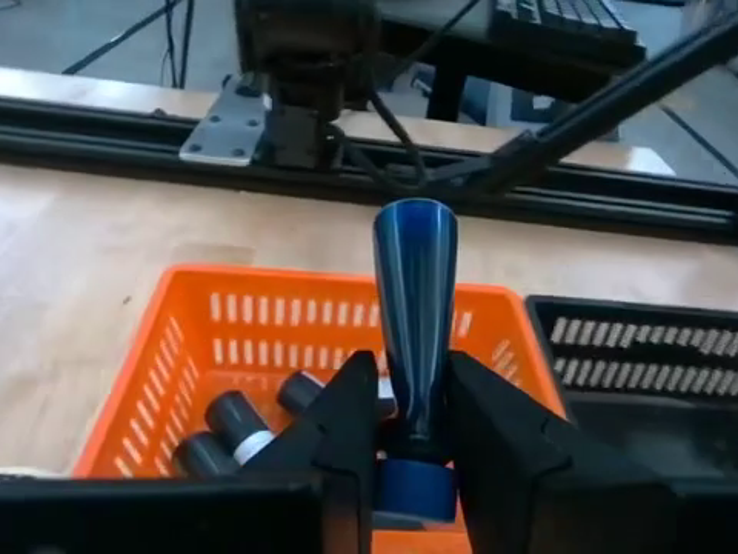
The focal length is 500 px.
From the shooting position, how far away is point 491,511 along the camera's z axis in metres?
0.072

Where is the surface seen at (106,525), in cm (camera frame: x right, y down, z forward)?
(-1.9, 1.8, 3.6)

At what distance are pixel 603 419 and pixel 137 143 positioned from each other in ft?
1.166

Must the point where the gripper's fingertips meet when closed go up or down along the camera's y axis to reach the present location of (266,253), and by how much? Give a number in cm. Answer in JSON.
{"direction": "up", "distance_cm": 3.5}

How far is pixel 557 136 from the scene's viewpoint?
348mm

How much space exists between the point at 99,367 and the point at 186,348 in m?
0.053

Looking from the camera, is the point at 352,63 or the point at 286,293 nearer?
the point at 286,293

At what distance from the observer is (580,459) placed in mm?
63

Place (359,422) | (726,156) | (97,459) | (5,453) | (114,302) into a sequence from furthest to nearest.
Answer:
(726,156) → (114,302) → (5,453) → (97,459) → (359,422)

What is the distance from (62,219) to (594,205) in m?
0.372

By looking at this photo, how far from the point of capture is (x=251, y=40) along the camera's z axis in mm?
310

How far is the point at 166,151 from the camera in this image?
36.2 centimetres

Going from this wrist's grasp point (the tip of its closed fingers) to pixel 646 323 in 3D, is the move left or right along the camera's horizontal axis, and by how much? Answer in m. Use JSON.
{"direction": "right", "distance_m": 0.121}

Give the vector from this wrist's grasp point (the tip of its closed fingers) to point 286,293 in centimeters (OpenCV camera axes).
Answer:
(-4.4, -1.3, 10.7)

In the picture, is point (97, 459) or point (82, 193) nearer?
point (97, 459)

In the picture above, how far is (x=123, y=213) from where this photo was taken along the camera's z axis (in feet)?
1.068

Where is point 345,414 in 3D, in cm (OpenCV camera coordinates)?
(-0.4, 2.1, 7.5)

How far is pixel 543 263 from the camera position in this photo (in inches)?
13.46

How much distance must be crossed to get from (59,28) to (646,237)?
3783mm

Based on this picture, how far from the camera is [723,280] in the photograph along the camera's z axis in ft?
1.155

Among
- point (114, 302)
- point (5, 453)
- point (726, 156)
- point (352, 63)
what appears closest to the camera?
point (5, 453)

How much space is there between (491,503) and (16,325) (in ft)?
0.850

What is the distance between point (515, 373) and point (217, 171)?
25.6 centimetres

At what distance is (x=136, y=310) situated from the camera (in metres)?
0.261

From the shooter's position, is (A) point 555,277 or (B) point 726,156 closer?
(A) point 555,277

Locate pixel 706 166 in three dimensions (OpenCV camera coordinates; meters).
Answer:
(1.846, -0.602, 2.737)

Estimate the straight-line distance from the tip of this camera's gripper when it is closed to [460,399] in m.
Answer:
0.025
